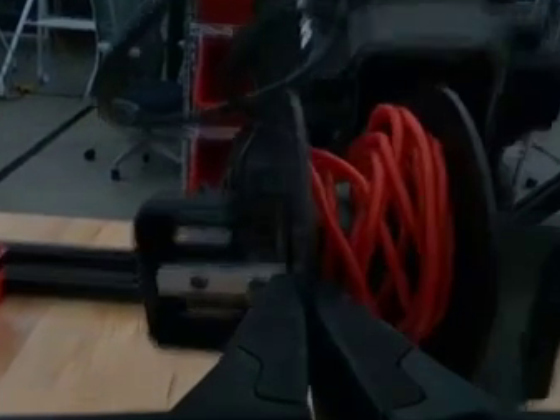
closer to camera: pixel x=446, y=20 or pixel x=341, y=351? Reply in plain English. The nearer to the camera, of pixel x=446, y=20 and pixel x=341, y=351, is pixel x=341, y=351.
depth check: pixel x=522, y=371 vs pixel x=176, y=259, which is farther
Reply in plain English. Between pixel x=522, y=371 and pixel x=176, y=259, the one lying at greater depth is pixel x=176, y=259.
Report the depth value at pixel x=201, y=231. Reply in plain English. Pixel x=201, y=231 lies at roughly 17.3 cm from the camera.
